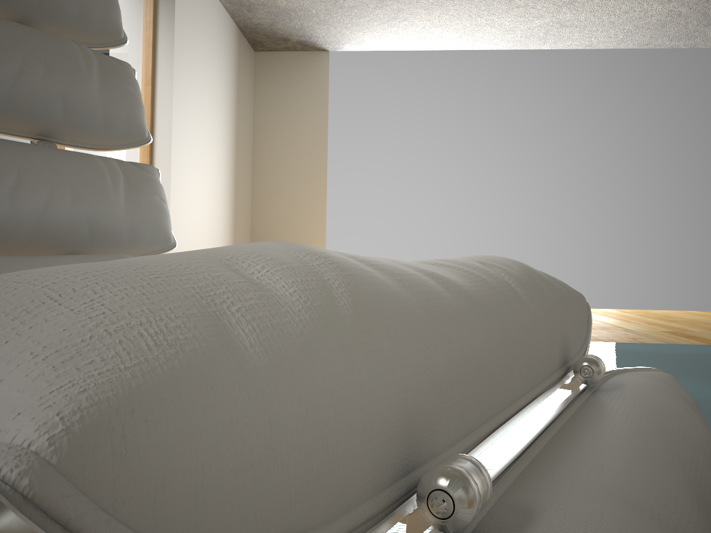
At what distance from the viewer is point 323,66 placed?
19.7 ft

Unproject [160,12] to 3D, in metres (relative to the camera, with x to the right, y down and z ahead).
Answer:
(-1.25, -1.52, 3.95)

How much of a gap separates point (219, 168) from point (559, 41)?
3294mm

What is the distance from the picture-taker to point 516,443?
1.34m

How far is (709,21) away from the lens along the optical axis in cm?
511

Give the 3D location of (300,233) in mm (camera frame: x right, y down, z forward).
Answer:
(-536, -141, 5974)

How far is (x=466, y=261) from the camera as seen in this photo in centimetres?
41

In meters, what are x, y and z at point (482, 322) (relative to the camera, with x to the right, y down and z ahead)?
(0.06, 0.04, 0.31)

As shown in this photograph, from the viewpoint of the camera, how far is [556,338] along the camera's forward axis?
0.43m

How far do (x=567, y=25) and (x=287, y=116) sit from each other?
8.74ft

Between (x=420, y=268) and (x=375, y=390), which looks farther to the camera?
(x=420, y=268)

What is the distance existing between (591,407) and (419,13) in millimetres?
5105

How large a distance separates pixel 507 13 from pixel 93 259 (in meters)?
5.02

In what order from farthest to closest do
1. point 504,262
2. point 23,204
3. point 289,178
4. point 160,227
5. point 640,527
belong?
point 289,178
point 160,227
point 23,204
point 504,262
point 640,527

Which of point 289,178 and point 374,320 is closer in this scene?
point 374,320

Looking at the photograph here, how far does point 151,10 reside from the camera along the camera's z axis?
3.92 metres

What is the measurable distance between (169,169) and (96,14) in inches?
126

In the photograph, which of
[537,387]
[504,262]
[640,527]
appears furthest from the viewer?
[504,262]

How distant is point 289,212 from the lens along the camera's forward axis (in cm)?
599

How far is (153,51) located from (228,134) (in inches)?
51.5

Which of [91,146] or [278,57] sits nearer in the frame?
[91,146]

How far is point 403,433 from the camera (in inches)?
8.2

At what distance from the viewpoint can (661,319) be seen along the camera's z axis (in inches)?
184
